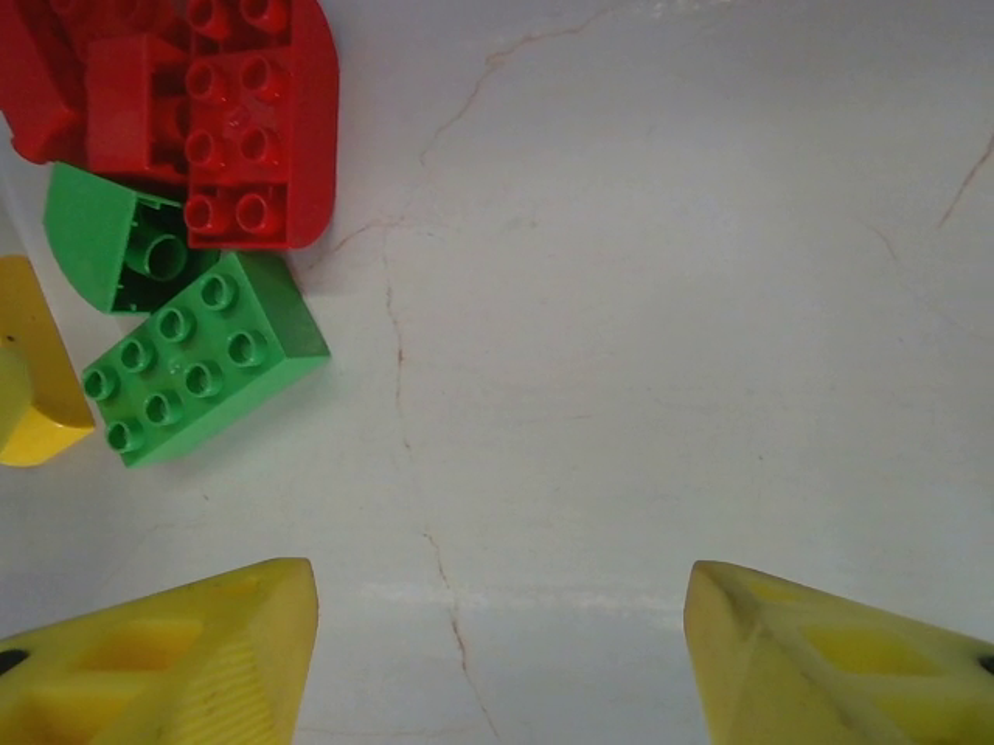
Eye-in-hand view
**Is the small green studded plastic brick located at (236, 337) narrow enough to fit between the fingers when they open to 6 centimeters?**
yes

**hey, quick one: which side does the small green studded plastic brick located at (236, 337) need to scoot toward to be centred horizontally in the picture?**
right

**What 3D move in camera directions (left/right, up/down, forward/back) takes the small green studded plastic brick located at (236, 337) to the position of the green lego located at (115, 236)? Answer in centimeters. Use signs: + is right and up and forward.**
[-2.9, 2.4, -0.1]

